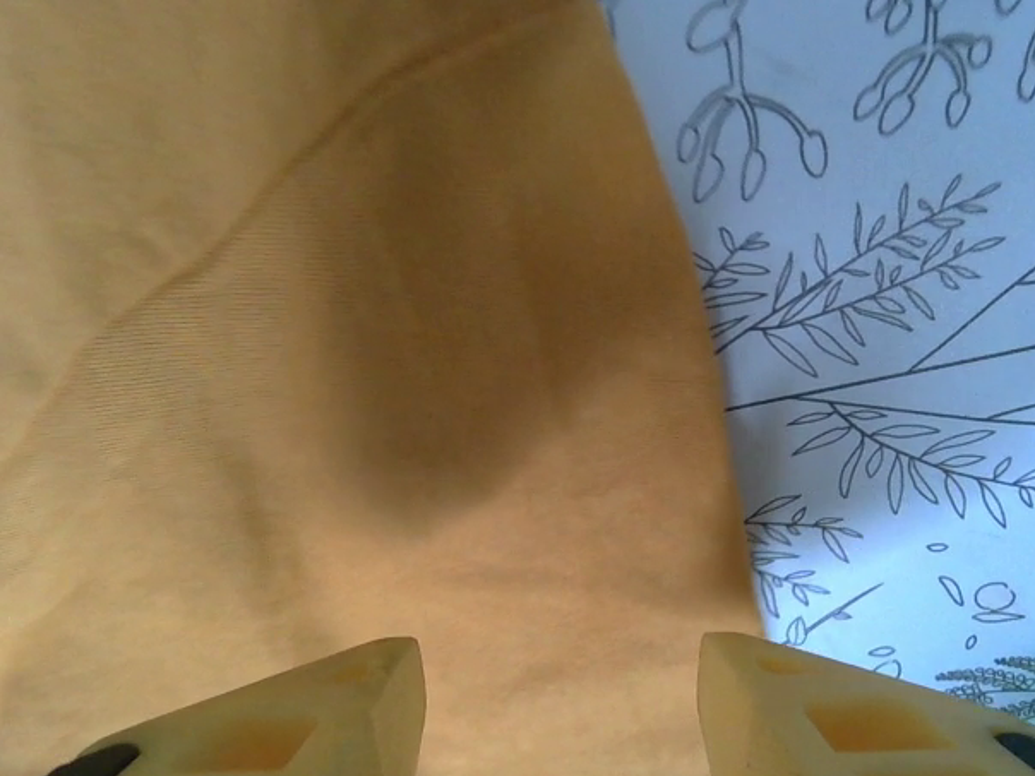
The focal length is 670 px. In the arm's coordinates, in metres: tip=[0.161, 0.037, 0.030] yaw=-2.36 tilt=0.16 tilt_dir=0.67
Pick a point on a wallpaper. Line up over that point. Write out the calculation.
Wallpaper: at (881, 161)
Spot straight below the gripper: (580, 569)
Offset right in the image ≈ 0.037 m
Offset up in the image ≈ 0.064 m
Image right, in the arm's axes = (cos(yaw), sin(yaw)) = (cos(-2.36), sin(-2.36)) = (-0.710, -0.704)
Image up, in the arm's axes = (-sin(yaw), cos(yaw)) = (0.704, -0.710)
Move = offset right × image right + offset up × image up = 0.037 × (-0.710, -0.704) + 0.064 × (0.704, -0.710) = (0.019, -0.071) m
Goal = tip + move = (0.161, 0.037) + (0.019, -0.071) = (0.180, -0.034) m
Length of the move = √(0.019² + (-0.071)²) = 0.073 m
Lined up before the move (within 0.02 m)? 0.073 ≥ 0.02, so no
